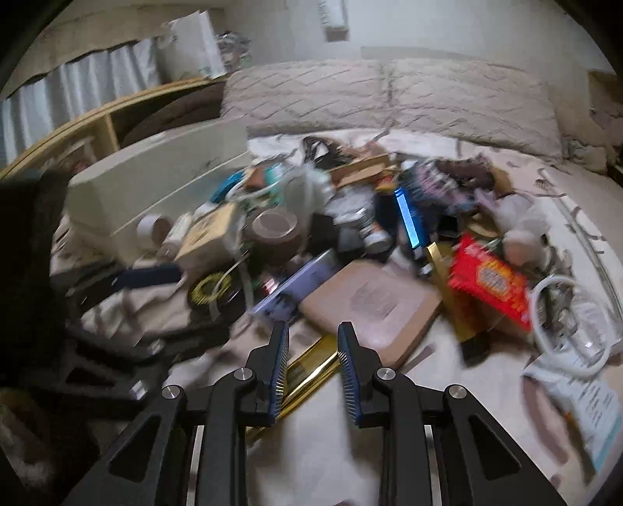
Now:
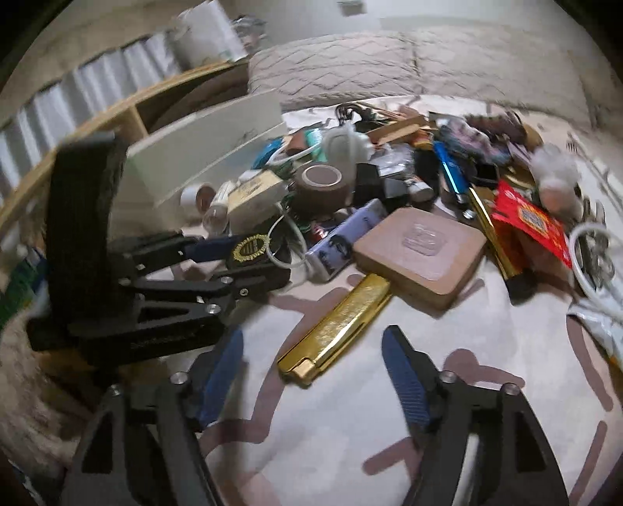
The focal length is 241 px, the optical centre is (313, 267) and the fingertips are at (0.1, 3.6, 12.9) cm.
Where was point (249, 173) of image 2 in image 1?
[207, 206]
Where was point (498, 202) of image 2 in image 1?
[457, 260]
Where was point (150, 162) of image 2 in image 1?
[108, 187]
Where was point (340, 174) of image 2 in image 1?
[295, 220]
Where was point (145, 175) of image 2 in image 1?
[103, 201]
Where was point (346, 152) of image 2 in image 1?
[302, 198]
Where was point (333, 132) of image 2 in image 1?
[291, 174]
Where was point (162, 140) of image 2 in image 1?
[122, 164]
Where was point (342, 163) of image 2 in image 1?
[298, 208]
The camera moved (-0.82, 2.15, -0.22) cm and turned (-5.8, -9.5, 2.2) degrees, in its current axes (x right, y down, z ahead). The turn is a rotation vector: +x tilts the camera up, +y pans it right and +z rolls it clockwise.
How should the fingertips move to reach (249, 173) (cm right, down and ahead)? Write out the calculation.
Same point in image 1: (207, 206)
Lens distortion: too large to triangulate
Estimated depth ≈ 27.9 cm
Right of the camera ≈ -8.1 cm
Down from the camera ≈ -11.9 cm
From the fingertips = (right, down, depth) − fingertips = (-8.1, -11.9, 27.9) − (0.1, 3.6, 12.9) = (-8.2, -15.5, 15.0) cm
Between the fingers? no
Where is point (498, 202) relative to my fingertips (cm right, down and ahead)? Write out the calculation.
Same point in image 1: (457, 260)
Lens distortion: too large to triangulate
Estimated depth ≈ 11.2 cm
Right of the camera ≈ 11.4 cm
Down from the camera ≈ -4.0 cm
From the fingertips = (right, down, depth) − fingertips = (11.4, -4.0, 11.2) − (0.1, 3.6, 12.9) = (11.3, -7.6, -1.7) cm
Between the fingers? no
